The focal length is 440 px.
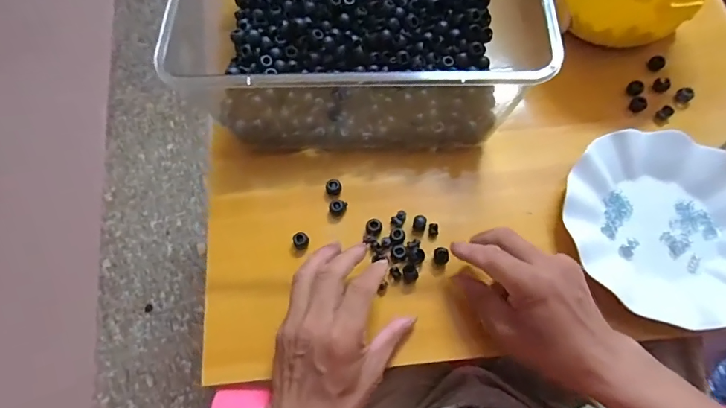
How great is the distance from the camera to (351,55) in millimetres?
464

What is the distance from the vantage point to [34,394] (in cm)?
109.7

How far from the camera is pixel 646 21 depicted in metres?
0.430

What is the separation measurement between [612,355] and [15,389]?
1.280m

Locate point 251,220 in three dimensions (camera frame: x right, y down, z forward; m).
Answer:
(-0.106, 0.016, 0.420)

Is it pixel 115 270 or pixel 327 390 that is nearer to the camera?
pixel 327 390

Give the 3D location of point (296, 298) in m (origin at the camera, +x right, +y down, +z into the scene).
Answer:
(-0.053, 0.074, 0.349)

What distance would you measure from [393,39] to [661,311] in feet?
1.165

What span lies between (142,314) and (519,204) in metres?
0.794

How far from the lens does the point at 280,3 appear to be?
0.457m

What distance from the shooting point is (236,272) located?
1.334 ft

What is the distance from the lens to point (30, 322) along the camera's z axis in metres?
1.251

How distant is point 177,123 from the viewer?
1.073m

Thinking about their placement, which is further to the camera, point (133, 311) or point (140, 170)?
point (140, 170)

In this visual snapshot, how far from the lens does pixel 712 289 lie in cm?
38.3

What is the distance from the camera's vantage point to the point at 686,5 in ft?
1.323

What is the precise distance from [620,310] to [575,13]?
0.304 m

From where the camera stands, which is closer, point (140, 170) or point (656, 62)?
point (656, 62)

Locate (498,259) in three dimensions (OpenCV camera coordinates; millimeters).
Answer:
(104, 42, 338)

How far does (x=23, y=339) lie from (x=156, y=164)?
2.199 feet

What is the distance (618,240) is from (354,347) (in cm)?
26.9

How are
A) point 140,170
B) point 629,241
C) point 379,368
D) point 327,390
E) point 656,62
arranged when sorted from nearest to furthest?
point 327,390 → point 379,368 → point 629,241 → point 656,62 → point 140,170

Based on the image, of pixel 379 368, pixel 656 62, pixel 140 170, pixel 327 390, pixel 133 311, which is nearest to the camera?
pixel 327 390
